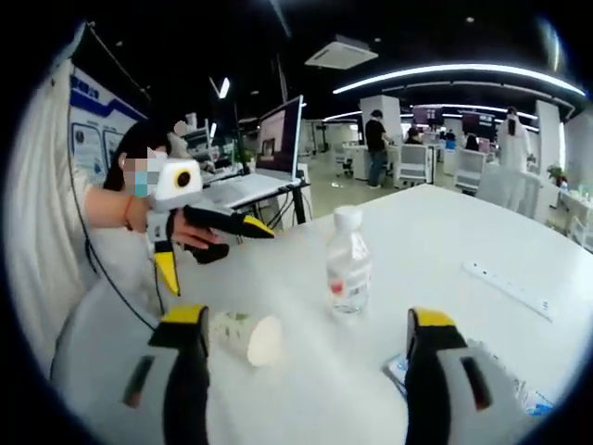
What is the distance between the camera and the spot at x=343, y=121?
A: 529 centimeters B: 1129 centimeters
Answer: A
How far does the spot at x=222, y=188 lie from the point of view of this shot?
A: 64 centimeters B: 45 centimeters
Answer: A
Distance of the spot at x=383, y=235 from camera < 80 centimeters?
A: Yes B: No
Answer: A
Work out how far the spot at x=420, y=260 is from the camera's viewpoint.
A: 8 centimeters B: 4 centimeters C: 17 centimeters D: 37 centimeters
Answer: D
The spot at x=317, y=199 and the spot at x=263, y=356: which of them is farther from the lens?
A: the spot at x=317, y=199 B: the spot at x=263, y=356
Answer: A
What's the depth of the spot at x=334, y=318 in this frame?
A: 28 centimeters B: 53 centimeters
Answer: A
